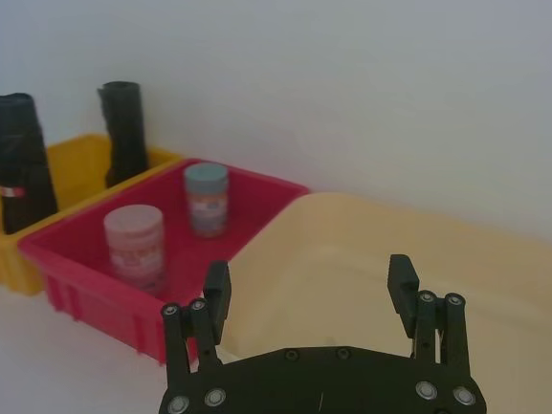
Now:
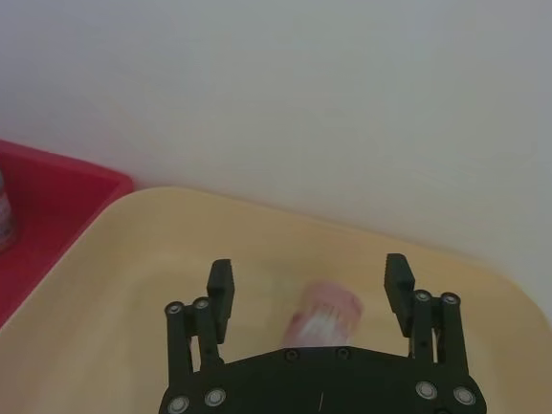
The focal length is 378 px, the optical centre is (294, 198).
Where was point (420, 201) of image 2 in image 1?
[546, 201]
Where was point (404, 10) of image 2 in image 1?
[516, 47]
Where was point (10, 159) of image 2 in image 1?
[230, 175]
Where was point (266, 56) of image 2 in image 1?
[412, 91]
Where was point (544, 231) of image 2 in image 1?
out of view
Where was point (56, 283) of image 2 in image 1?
[268, 235]
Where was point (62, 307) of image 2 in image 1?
[268, 255]
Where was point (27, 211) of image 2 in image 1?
[232, 214]
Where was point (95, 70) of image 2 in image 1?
[293, 112]
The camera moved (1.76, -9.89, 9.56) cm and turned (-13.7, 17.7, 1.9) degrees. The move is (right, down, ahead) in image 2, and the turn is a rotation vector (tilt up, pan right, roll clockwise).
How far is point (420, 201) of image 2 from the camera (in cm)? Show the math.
In image 1: (546, 201)
Lens distortion: small
Without the rotation = (546, 201) rotated by (13.7, -17.7, -1.9) degrees = (405, 109)
Parallax in y = 109 − 201 = -92 px
Pixels from centre = 109 − 198 = -89 px
Depth = (focal length × move down − pixels from centre × move ahead) ÷ parallax = (378 × (-9.89) − (-89) × 9.56) ÷ (-92) = (-3738.42 − (-850.84)) ÷ (-92) = -2887.58 ÷ (-92) = 31.4 cm
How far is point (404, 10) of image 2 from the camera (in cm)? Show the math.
In image 1: (516, 47)
Lens distortion: small
Without the rotation = (516, 47) rotated by (13.7, -17.7, -1.9) degrees = (390, -49)
Parallax in y = -49 − 10 = -59 px
Pixels from centre = -49 − 198 = -247 px
Depth = (focal length × move down − pixels from centre × move ahead) ÷ parallax = (378 × (-9.89) − (-247) × 9.56) ÷ (-59) = (-3738.42 − (-2361.32)) ÷ (-59) = -1377.1 ÷ (-59) = 23.3 cm
